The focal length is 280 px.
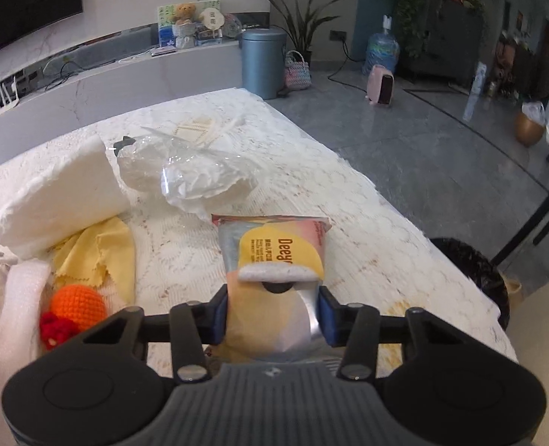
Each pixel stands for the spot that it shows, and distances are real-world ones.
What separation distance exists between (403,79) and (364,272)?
8.376ft

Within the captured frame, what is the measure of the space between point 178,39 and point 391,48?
1.59m

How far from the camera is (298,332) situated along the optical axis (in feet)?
0.34

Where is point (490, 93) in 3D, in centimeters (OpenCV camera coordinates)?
(266.1, -159.5, 238.2)

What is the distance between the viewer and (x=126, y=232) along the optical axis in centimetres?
20.3

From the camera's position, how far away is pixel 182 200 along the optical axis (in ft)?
0.61

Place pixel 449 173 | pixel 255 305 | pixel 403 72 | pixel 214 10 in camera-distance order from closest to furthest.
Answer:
1. pixel 255 305
2. pixel 449 173
3. pixel 214 10
4. pixel 403 72

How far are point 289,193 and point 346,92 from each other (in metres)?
1.67

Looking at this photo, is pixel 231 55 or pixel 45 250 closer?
pixel 45 250

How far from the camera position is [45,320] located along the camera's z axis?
0.365ft

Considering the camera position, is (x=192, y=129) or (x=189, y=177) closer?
(x=189, y=177)

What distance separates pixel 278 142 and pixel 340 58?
2137mm

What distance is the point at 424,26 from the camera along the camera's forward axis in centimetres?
164.1

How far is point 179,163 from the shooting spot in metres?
0.19

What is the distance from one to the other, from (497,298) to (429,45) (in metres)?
2.41

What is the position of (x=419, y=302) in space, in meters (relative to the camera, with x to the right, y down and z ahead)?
(0.105, 0.057, 0.177)

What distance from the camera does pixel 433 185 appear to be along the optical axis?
3.190 ft

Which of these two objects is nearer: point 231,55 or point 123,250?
point 123,250

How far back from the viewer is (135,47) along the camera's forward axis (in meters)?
1.31

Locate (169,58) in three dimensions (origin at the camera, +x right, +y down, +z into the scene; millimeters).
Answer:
(-576, -899, 1256)

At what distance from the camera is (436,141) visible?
4.121ft

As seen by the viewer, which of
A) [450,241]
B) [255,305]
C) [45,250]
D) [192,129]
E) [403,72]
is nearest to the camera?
[255,305]

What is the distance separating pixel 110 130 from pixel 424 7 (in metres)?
2.52
